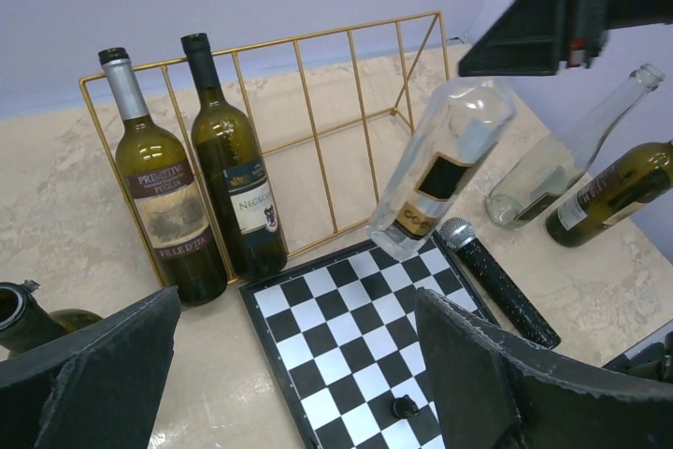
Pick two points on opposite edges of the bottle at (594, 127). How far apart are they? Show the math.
True size ≈ 30.1 cm
Endpoints: (492, 220), (659, 70)
Size in the image = √((659 - 492)² + (220 - 70)²) = 224 px
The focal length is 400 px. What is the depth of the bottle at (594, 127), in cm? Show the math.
Depth = focal length × true size / size in the image = 400 × 30.1 / 224 = 53.8 cm
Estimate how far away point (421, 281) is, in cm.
57.9
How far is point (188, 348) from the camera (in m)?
0.492
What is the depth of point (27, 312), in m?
0.219
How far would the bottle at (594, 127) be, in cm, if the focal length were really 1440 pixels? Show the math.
Depth = focal length × true size / size in the image = 1440 × 30.1 / 224 = 193.5 cm
